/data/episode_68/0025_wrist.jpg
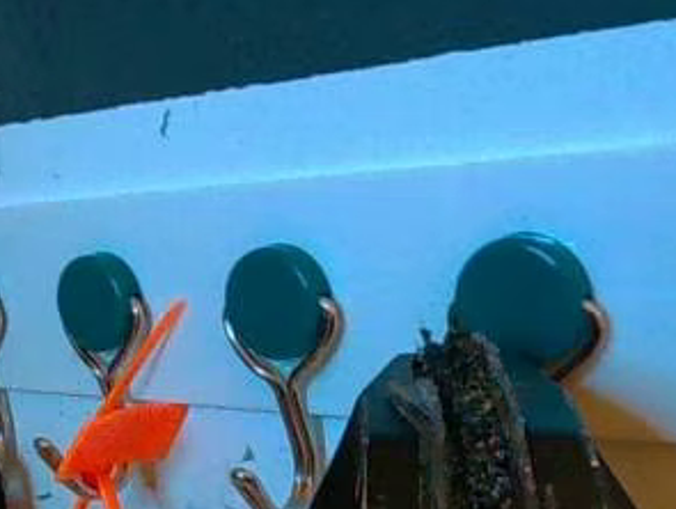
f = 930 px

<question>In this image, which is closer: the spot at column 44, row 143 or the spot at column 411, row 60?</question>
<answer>spot at column 411, row 60</answer>
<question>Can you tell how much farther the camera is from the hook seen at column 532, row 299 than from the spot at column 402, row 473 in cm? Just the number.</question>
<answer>3.9</answer>
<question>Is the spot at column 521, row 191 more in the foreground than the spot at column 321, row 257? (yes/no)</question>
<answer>Yes</answer>
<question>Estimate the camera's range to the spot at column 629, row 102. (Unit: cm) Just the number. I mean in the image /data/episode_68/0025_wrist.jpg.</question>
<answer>11.6</answer>
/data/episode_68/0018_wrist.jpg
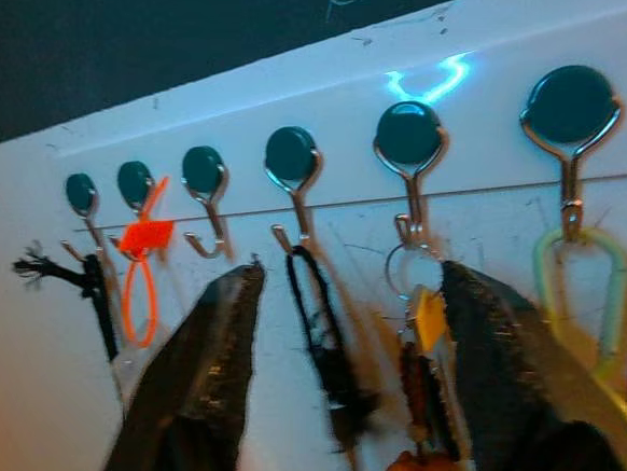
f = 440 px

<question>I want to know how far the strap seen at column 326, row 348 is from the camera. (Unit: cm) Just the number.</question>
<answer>16.4</answer>
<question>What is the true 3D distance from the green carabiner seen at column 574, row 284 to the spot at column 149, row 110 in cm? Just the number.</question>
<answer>17.0</answer>
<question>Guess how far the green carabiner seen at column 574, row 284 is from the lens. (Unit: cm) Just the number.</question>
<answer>11.8</answer>
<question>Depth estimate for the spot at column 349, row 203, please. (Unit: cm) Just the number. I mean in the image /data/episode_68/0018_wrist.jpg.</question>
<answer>14.5</answer>
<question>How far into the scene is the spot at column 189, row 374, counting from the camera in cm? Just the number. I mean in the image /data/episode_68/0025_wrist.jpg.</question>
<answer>16.8</answer>
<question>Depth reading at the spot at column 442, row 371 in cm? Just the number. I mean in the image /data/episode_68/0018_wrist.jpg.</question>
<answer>14.2</answer>
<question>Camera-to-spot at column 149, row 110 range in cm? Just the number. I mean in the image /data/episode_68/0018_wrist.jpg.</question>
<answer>18.5</answer>
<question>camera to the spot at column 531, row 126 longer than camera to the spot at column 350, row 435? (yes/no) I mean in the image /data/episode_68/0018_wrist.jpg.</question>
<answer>No</answer>
